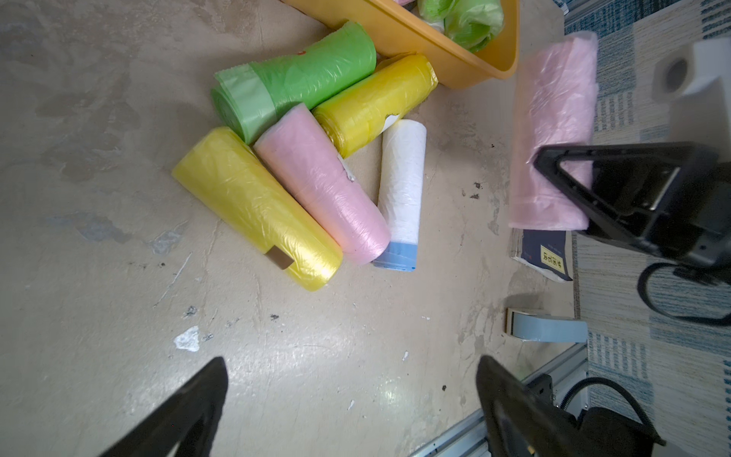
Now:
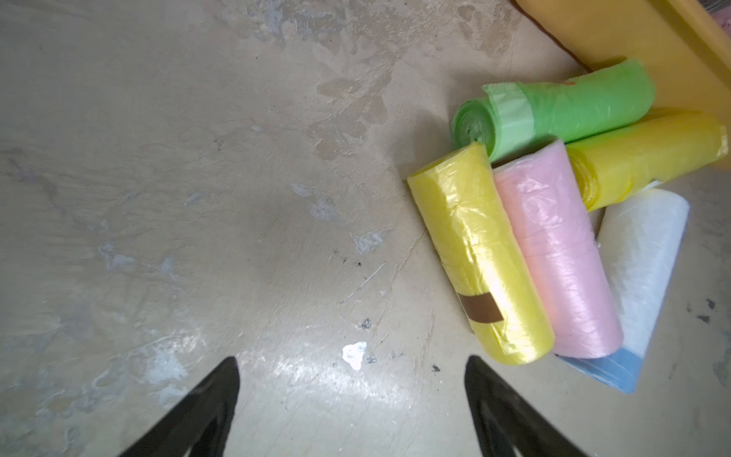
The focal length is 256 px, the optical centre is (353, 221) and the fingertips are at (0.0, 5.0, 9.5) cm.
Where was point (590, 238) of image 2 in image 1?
[344, 174]
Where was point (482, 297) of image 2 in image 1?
[272, 250]
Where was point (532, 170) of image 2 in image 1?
[280, 136]
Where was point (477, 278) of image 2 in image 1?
[263, 237]
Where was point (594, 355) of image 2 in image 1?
[376, 256]
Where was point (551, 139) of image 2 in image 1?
[291, 106]
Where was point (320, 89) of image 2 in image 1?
[40, 111]
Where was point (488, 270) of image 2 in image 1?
[269, 228]
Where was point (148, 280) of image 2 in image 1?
out of view
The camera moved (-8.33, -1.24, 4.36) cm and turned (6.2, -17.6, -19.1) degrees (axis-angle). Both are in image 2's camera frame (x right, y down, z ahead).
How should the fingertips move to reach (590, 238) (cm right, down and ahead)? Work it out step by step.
Same point in image 1: (344, 174)
Lens distortion: small
With the camera's turn undone = (344, 174) rotated by (-6.2, 17.6, 19.1) degrees = (435, 213)
Disparity in x = 435 − 590 = -155 px
Pixels from centre = 435 − 353 = 82 px
Depth = (focal length × move right − pixels from centre × move ahead) / disparity = (256 × (-8.33) − 82 × 4.36) / (-155) = (-2132.48 − 357.52) / (-155) = -2490 / (-155) = 16.1 cm
Right of the camera = (x − centre x) × depth / focal length = (590 − 353) × 16.1 / 256 = 14.9 cm
Down from the camera = (y − centre y) × depth / focal length = (238 − 221) × 16.1 / 256 = 1.1 cm
From the fingertips = (right, down, depth) − fingertips = (14.9, 1.1, 16.1) − (0.0, 5.0, 9.5) = (14.9, -3.9, 6.6) cm
Between the fingers? no
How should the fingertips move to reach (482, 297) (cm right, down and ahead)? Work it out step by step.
Same point in image 1: (272, 250)
Lens distortion: small
With the camera's turn undone = (272, 250) rotated by (-6.2, 17.6, 19.1) degrees = (342, 261)
Disparity in x = 342 − 482 = -140 px
Pixels from centre = 342 − 353 = -11 px
Depth = (focal length × move right − pixels from centre × move ahead) / disparity = (256 × (-8.33) − (-11) × 4.36) / (-140) = (-2132.48 − (-47.96)) / (-140) = -2084.52 / (-140) = 14.9 cm
Right of the camera ≈ 7.6 cm
Down from the camera ≈ 4.1 cm
From the fingertips = (right, down, depth) − fingertips = (7.6, 4.1, 14.9) − (0.0, 5.0, 9.5) = (7.6, -0.9, 5.4) cm
Between the fingers? no
